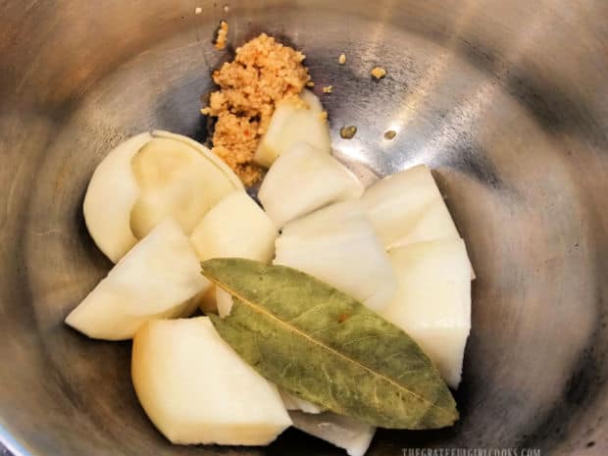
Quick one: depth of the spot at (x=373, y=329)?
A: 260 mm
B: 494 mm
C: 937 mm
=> A
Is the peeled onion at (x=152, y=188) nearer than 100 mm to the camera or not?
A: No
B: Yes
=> A
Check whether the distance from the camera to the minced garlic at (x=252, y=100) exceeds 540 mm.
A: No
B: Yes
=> A
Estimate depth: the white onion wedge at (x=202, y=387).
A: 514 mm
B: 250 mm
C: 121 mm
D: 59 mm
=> B
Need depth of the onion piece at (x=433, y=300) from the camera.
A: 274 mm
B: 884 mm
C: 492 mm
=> A
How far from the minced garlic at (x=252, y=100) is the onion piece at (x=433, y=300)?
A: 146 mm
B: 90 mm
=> B
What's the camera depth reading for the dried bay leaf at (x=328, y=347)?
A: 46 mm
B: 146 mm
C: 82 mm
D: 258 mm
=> D
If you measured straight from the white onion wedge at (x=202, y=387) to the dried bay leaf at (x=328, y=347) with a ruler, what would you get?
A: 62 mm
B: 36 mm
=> B
